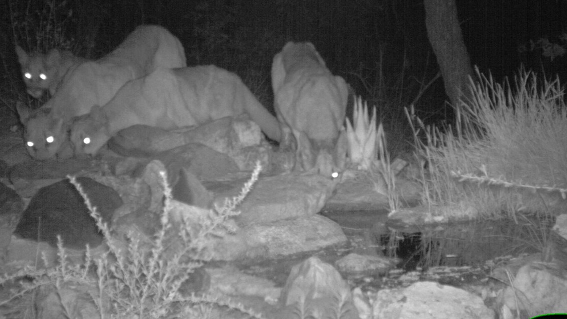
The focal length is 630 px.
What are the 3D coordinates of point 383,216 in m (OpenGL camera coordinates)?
(1.09, -0.62, -6.92)

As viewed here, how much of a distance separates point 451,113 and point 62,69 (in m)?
8.85

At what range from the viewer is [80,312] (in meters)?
4.10

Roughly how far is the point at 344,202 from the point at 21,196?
364cm

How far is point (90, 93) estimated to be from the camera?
395 inches

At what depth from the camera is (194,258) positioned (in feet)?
15.5

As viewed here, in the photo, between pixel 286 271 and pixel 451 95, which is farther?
pixel 451 95

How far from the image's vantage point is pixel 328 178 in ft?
25.1

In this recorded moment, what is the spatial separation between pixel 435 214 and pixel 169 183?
2786 mm

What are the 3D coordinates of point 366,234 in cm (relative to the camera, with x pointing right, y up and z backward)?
(83, -74, -631)

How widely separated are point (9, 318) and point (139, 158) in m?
3.80

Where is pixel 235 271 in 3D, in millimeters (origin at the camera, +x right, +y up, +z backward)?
(-388, -910, -5129)

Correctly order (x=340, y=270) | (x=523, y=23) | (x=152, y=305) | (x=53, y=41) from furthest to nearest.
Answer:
(x=523, y=23), (x=53, y=41), (x=340, y=270), (x=152, y=305)

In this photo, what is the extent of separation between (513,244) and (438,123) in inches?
342

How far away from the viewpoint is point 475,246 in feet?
19.0

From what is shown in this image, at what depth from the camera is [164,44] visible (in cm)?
1141

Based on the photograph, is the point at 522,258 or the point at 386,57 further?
the point at 386,57

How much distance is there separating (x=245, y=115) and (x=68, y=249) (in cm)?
383

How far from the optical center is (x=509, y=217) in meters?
6.49

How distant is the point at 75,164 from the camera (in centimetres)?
826

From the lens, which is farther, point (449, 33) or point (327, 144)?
point (449, 33)

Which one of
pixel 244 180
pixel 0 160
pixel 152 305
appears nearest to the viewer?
pixel 152 305

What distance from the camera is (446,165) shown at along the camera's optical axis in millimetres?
7203
